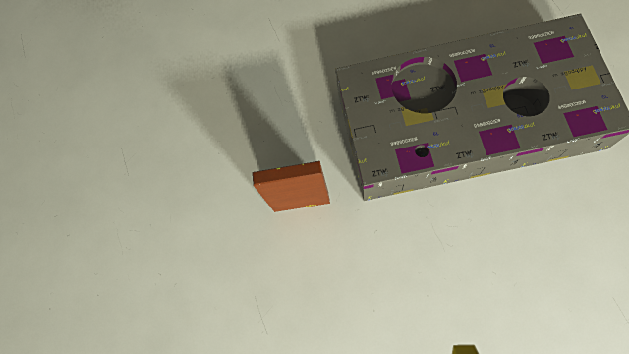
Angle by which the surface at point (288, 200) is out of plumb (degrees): 0
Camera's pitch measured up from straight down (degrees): 20
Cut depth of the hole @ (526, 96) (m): 0.025
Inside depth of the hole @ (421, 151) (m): 0.014
